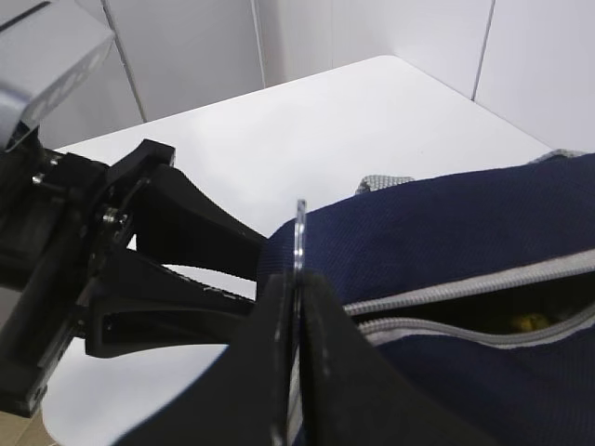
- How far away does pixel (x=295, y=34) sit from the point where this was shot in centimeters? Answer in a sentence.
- Relative to the camera, pixel (x=295, y=34) sits at a depth of 121.2 cm.
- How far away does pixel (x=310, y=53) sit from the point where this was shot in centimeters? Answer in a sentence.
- Relative to the camera, pixel (x=310, y=53) sits at a depth of 116.2 cm.
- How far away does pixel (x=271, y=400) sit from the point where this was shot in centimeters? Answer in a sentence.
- Relative to the camera, pixel (x=271, y=400) sits at a depth of 6.6 cm.
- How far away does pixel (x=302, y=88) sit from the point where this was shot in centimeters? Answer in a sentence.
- Relative to the camera, pixel (x=302, y=88) sits at a depth of 74.3 cm.
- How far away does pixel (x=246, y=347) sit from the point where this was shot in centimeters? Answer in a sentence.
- Relative to the camera, pixel (x=246, y=347) sits at a depth of 8.2 cm.
